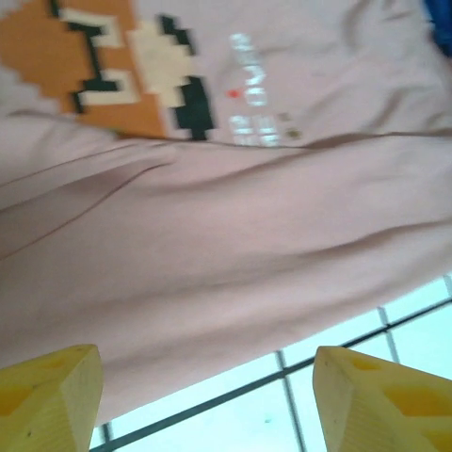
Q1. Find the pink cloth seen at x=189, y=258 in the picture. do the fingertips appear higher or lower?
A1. Lower.

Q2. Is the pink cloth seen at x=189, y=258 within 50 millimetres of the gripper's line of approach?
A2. Yep.

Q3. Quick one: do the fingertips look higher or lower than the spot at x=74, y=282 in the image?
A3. Lower.

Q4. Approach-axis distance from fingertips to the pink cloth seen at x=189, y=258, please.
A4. Approx. 9.6 centimetres.

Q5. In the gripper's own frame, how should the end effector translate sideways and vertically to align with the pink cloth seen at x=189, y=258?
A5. Left: 0.8 centimetres, down: 2.7 centimetres.

